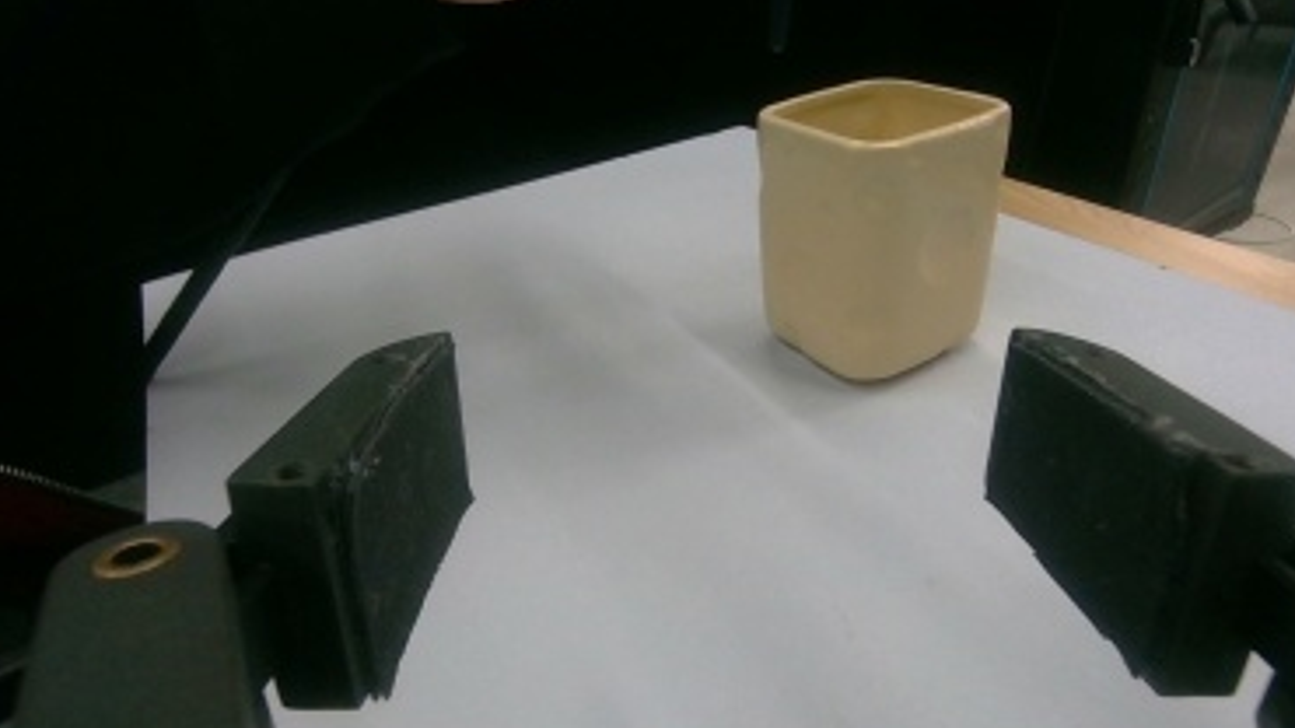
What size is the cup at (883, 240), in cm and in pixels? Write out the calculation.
Physical span ≈ 14.2 cm
Opposite edges: (883, 78), (883, 379)
Span in pixels = 379 − 78 = 301 px
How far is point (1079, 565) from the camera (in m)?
0.086
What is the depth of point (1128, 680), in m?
0.212
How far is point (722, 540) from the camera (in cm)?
27.2
